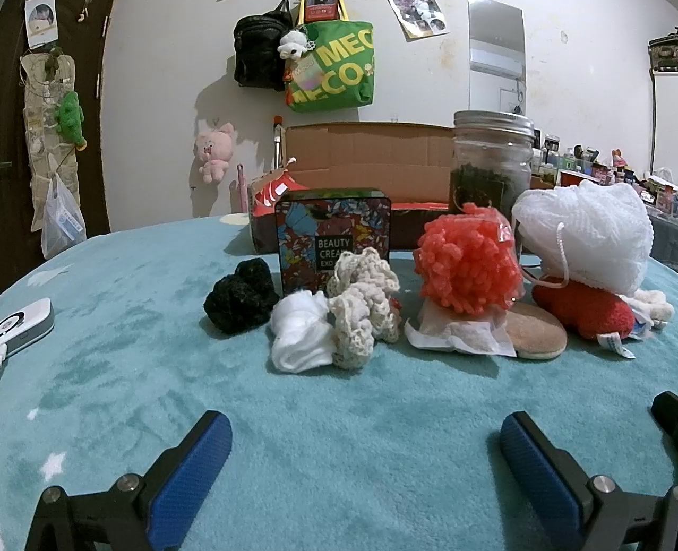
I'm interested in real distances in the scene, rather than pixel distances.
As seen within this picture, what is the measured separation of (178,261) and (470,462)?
30.5 cm

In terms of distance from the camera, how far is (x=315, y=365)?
0.134 meters

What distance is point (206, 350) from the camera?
0.155 meters

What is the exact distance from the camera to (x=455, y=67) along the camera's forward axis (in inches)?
45.41

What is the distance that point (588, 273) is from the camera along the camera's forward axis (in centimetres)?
14.1

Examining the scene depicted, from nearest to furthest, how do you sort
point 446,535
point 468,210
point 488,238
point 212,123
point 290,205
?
point 446,535 < point 488,238 < point 468,210 < point 290,205 < point 212,123

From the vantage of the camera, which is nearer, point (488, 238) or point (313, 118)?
point (488, 238)

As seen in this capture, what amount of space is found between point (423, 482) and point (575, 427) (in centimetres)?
6.9

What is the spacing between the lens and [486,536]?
0.061 m

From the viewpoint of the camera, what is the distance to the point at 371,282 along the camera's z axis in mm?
151

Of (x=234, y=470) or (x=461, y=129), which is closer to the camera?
(x=234, y=470)

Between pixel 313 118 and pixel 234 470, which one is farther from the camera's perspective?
pixel 313 118

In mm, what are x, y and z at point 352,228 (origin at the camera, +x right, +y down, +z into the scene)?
(8, -28, 190)

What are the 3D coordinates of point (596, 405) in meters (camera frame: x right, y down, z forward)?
(0.114, 0.054, 0.102)

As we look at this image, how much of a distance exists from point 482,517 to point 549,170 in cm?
140.2

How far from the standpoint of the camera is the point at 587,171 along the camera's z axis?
1.089 meters

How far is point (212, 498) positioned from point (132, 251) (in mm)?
377

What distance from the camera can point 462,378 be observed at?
130 mm

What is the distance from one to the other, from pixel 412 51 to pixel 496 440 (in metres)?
1.484

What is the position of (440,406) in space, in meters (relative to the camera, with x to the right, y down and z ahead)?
(0.039, 0.051, 0.115)

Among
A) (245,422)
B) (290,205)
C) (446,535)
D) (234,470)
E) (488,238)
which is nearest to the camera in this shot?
(446,535)

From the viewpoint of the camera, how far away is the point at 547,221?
0.151 meters

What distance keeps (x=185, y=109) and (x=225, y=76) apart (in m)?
0.224
